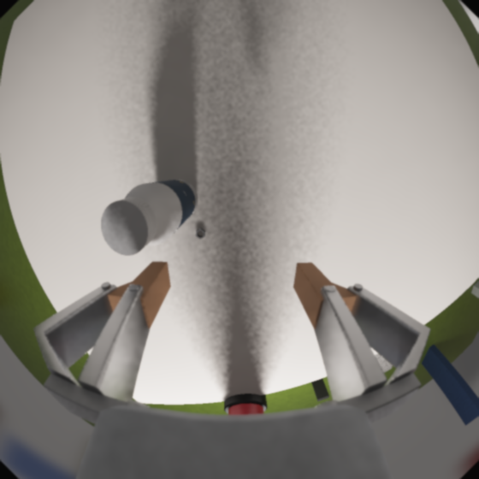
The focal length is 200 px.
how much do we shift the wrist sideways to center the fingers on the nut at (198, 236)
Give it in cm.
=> Left by 4 cm.
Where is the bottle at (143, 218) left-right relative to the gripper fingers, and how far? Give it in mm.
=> Left by 44 mm.
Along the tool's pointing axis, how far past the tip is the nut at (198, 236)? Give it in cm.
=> 10 cm.
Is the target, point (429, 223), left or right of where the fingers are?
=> Right.
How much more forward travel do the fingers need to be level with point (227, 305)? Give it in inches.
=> 4 in.
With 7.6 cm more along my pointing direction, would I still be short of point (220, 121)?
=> Yep.
